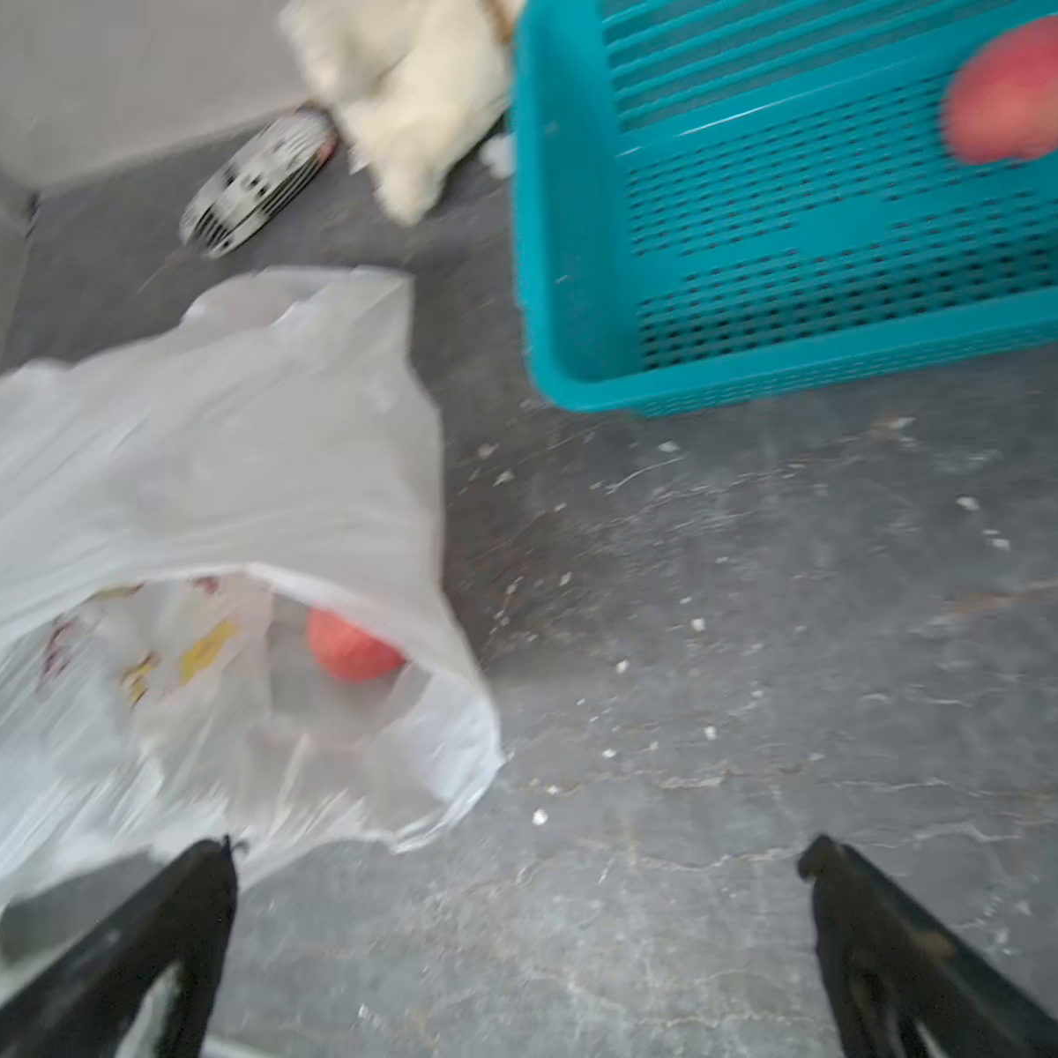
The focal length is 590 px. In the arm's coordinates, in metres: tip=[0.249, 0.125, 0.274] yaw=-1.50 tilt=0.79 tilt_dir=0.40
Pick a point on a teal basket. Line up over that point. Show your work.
Teal basket: at (763, 240)
Where the gripper would land: (679, 755)
Offset right in the picture ≈ 0.073 m
Offset up in the picture ≈ 0.297 m
Picture right, in the arm's axes = (cos(yaw), sin(yaw)) = (cos(-1.50), sin(-1.50)) = (0.071, -0.997)
Picture up, in the arm's axes = (-sin(yaw), cos(yaw)) = (0.997, 0.071)
Move = offset right × picture right + offset up × picture up = 0.073 × (0.071, -0.997) + 0.297 × (0.997, 0.071) = (0.301, -0.052) m
New position = tip + move = (0.249, 0.125) + (0.301, -0.052) = (0.550, 0.073) m
Length of the move = √(0.301² + (-0.052)²) = 0.305 m
Lined up already (within 0.02 m)? 0.305 ≥ 0.02, so no
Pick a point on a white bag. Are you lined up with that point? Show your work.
White bag: at (192, 487)
Where the gripper would land: (679, 755)
Offset right in the picture ≈ -0.159 m
Offset up in the picture ≈ 0.100 m
Picture right, in the arm's axes = (cos(yaw), sin(yaw)) = (cos(-1.50), sin(-1.50)) = (0.071, -0.997)
Picture up, in the arm's axes = (-sin(yaw), cos(yaw)) = (0.997, 0.071)
Move = offset right × picture right + offset up × picture up = -0.159 × (0.071, -0.997) + 0.100 × (0.997, 0.071) = (0.088, 0.166) m
New position = tip + move = (0.249, 0.125) + (0.088, 0.166) = (0.337, 0.291) m
Length of the move = √(0.088² + 0.166²) = 0.188 m
Lined up (within 0.02 m)? 0.188 ≥ 0.02, so no
